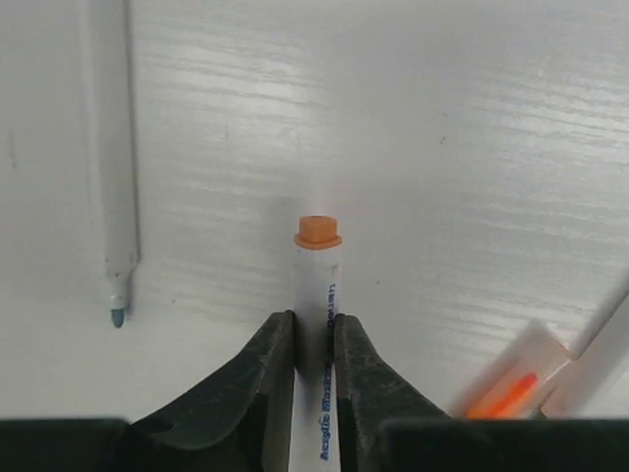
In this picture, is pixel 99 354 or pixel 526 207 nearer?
pixel 526 207

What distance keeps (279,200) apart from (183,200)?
0.096 feet

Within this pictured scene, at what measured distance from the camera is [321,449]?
0.152 metres

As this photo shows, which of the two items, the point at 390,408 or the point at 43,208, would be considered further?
the point at 43,208

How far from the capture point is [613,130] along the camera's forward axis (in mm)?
146

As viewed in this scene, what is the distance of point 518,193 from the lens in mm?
153

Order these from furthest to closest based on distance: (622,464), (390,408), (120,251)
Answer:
(120,251), (390,408), (622,464)

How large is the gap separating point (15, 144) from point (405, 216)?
0.390ft

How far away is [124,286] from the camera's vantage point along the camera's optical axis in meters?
0.167

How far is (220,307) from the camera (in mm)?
170

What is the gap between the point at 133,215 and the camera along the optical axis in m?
0.162

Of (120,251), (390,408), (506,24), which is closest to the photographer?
(390,408)

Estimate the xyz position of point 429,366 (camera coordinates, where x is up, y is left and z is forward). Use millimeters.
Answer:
(-43, -38, 170)

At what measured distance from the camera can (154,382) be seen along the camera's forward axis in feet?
0.589

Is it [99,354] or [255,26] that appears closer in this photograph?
[255,26]

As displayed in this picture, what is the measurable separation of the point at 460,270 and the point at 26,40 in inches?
5.61

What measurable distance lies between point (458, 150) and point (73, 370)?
14.6cm

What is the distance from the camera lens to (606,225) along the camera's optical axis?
15.4 centimetres

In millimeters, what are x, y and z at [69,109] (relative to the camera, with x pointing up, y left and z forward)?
(37, 71, 157)

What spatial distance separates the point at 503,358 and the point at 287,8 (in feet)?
0.410

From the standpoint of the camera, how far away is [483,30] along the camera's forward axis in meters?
0.143

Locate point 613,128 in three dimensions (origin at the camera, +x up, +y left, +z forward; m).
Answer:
(0.031, -0.085, 0.146)

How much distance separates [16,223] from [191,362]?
0.070m
